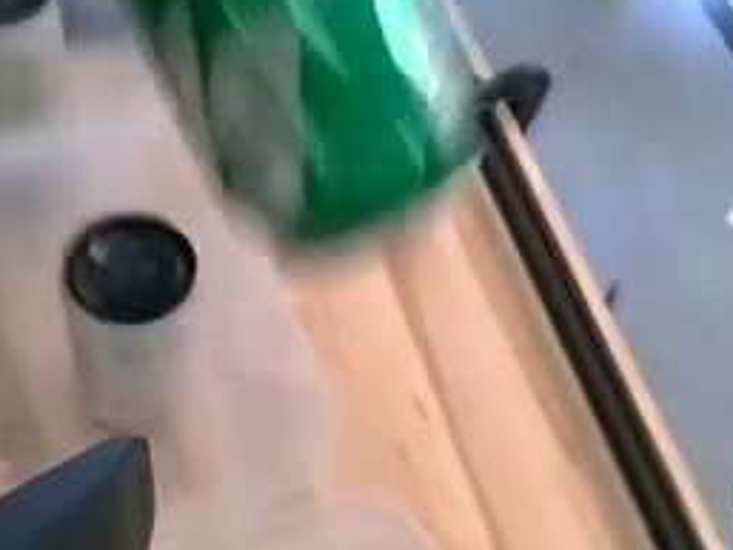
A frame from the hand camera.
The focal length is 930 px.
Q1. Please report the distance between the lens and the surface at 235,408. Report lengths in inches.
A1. 20.7 in

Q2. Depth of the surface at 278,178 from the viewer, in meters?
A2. 0.195 m

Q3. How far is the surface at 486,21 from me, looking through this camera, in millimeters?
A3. 2068 mm

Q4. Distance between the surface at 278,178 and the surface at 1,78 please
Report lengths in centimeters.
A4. 30.6 cm

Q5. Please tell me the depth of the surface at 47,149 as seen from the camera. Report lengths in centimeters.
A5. 41.6 cm

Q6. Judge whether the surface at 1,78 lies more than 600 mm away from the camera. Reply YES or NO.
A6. NO

